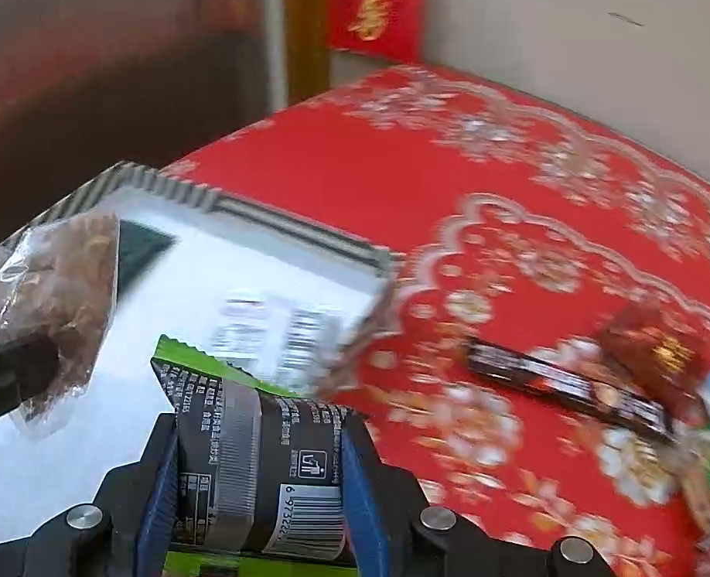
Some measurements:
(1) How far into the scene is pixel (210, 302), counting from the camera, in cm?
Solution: roughly 26.5 cm
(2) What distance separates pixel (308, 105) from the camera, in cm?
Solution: roughly 49.1 cm
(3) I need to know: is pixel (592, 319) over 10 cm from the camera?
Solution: yes
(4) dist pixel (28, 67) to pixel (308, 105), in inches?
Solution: roughly 12.6 in
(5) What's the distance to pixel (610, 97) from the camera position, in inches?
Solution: roughly 21.3 in
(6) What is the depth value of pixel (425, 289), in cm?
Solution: roughly 29.3 cm
